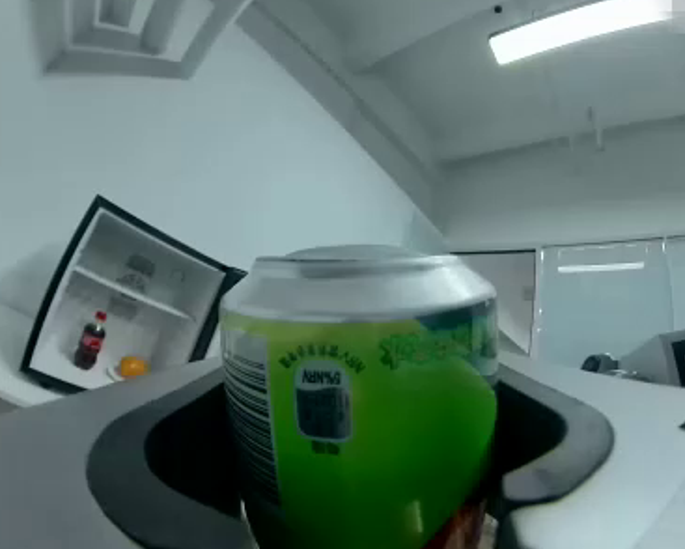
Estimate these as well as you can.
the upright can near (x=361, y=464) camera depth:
0.06 m
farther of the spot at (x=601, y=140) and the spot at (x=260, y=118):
The spot at (x=601, y=140)
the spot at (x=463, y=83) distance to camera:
1.88 m
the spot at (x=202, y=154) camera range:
1.15 m
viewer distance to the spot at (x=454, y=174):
2.81 m
